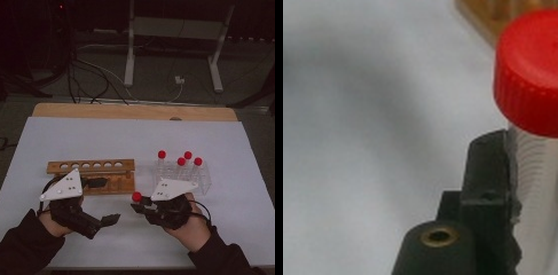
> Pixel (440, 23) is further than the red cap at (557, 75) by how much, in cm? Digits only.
29.6
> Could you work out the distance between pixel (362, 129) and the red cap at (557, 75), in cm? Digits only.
24.2
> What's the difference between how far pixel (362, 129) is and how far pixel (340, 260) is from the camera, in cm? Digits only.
5.4
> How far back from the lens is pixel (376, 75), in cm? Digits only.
32.1
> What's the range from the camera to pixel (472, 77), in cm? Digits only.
30.6
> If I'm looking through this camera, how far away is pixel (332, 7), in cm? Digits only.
37.9
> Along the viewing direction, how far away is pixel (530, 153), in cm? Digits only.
7.0
